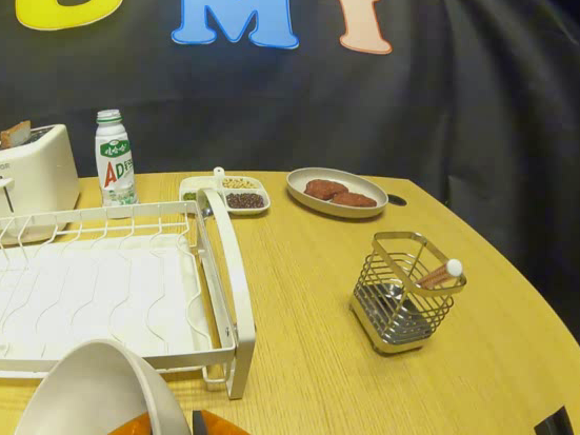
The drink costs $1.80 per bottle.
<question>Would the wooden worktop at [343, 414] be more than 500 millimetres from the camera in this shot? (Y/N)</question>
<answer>N.</answer>
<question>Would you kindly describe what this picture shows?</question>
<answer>A wooden table in front of a black backdrop with colourful letters holds a white toaster, a drink bottle, a divided dish of small grains, a pan-like dish of browned food, an empty white dish rack, a gold wire basket and a pale bowl.</answer>
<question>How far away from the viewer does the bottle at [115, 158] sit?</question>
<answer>Around 442 millimetres.</answer>
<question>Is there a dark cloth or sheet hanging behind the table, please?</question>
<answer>Yes, a dark sheet hangs behind the table.</answer>
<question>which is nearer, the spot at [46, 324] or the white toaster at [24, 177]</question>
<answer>The spot at [46, 324].</answer>
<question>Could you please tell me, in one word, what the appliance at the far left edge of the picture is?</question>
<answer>Toaster</answer>
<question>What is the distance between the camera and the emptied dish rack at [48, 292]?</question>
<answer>Around 304 millimetres.</answer>
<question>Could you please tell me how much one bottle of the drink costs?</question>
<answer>One bottle of the drink costs $1.80.</answer>
